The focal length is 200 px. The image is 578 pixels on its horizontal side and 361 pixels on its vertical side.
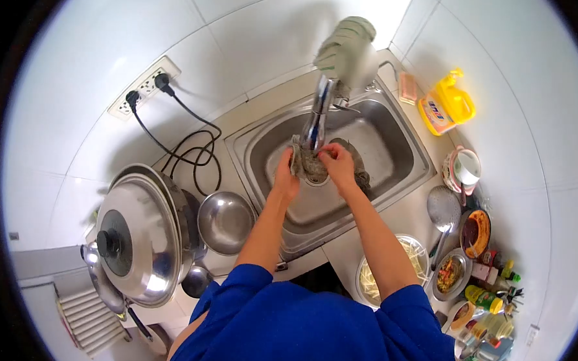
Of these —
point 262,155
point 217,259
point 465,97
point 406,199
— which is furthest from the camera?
point 262,155

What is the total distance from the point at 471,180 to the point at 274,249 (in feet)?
1.952

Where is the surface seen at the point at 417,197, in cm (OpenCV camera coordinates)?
(40.2, 5.1, 53.1)

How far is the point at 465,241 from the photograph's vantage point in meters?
0.480

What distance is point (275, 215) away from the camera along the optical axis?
1.355 feet

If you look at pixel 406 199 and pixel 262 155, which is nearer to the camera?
pixel 406 199

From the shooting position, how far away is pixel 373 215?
1.105 feet

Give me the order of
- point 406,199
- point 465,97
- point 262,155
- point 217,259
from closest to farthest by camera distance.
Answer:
1. point 465,97
2. point 406,199
3. point 217,259
4. point 262,155

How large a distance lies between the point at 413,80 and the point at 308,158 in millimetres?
523

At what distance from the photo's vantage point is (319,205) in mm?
760

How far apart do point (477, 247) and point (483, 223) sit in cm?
9.4

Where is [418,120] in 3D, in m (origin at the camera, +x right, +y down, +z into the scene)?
(0.434, -0.212, 0.553)

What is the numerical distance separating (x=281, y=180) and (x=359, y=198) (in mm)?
170

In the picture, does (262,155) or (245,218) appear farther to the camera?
(262,155)

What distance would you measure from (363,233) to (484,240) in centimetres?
59.0

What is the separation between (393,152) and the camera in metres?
0.655

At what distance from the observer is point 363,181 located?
71.0 cm

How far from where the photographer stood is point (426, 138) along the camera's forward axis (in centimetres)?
54.5

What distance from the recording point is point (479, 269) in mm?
420

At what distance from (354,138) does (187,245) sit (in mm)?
688

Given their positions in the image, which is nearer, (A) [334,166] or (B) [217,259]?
(A) [334,166]

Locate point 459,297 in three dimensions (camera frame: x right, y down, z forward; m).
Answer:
(0.646, 0.451, 0.449)

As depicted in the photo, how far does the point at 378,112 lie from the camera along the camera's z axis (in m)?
0.615
